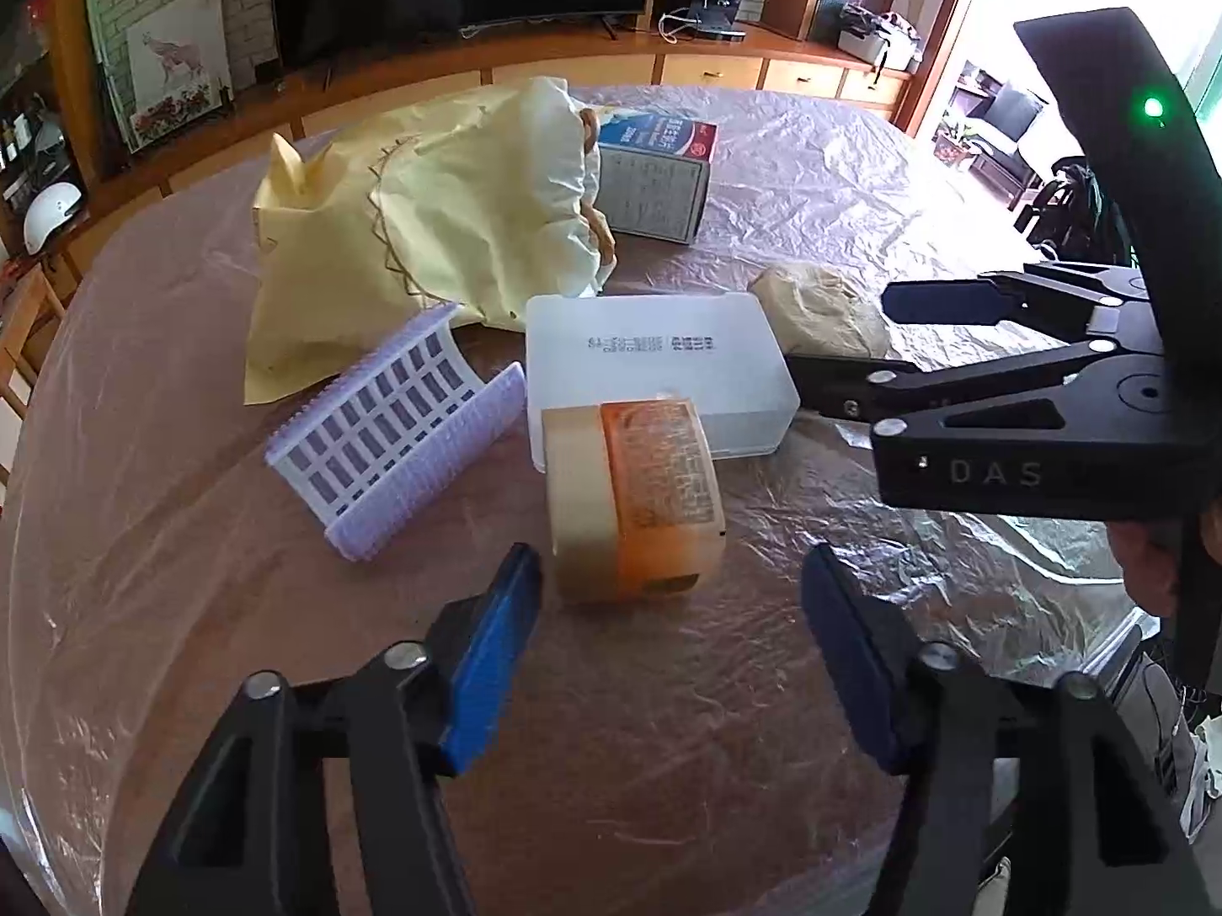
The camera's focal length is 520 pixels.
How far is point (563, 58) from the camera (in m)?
1.224
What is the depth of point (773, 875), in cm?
9.5
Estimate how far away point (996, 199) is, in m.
2.218
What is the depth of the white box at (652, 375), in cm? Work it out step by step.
Actual size ≈ 7.6 cm
Edge pixels: (528, 383), (786, 367)
Apparent size = √((786 - 528)² + (383 - 367)²) = 258 px
Distance from the camera = focal length × actual size / apparent size = 520 × 7.6 / 258 = 15.3 cm
